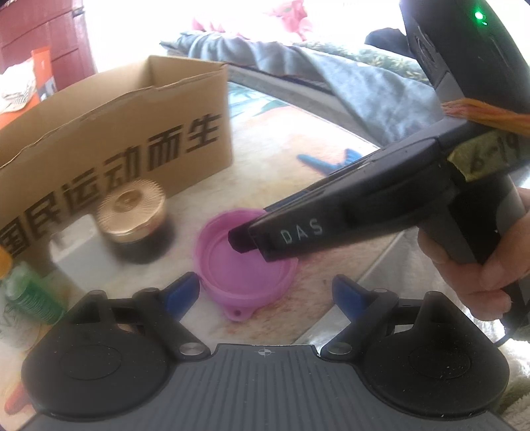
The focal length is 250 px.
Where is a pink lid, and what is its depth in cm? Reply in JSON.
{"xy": [241, 283], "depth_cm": 15.1}
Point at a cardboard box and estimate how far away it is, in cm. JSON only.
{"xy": [153, 118], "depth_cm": 16.4}
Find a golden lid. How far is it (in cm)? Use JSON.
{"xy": [129, 213], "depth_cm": 15.4}
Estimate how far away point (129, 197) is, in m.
0.16
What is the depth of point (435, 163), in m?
0.06
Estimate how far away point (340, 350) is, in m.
0.06
